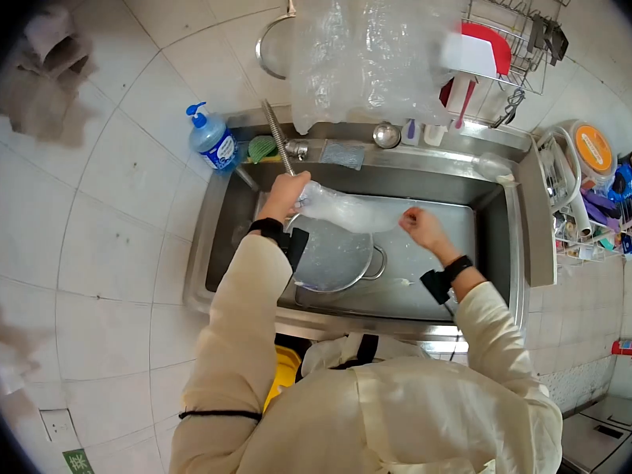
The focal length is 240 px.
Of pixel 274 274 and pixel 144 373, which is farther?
pixel 144 373

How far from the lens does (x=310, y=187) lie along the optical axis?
474mm

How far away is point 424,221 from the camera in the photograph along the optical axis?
0.450 m

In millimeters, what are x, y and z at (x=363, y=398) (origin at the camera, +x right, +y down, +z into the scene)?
(47, 165, 205)

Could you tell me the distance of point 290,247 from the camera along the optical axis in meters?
0.386

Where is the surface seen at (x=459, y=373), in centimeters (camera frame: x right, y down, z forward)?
(16.3, 15.9, 21.1)

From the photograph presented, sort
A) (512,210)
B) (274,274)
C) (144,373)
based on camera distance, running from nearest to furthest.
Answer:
1. (274,274)
2. (144,373)
3. (512,210)

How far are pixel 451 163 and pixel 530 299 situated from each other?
45.0 cm

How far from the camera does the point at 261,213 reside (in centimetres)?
39.7

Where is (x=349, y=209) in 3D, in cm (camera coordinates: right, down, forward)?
(7.2, -6.0, 51.7)

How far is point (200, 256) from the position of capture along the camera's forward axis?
0.662 m

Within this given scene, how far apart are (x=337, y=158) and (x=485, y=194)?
46.8cm

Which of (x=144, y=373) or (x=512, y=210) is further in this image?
(x=512, y=210)

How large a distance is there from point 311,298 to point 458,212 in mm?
558

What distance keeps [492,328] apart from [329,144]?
0.611 m

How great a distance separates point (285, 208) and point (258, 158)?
1.099 ft

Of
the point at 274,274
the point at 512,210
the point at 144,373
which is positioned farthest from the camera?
the point at 512,210

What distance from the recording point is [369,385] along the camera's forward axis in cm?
22.2

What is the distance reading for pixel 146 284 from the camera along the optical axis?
516 mm

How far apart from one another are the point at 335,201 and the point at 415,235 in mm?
180

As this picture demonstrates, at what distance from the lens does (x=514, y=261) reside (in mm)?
488

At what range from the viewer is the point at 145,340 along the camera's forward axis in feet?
1.585
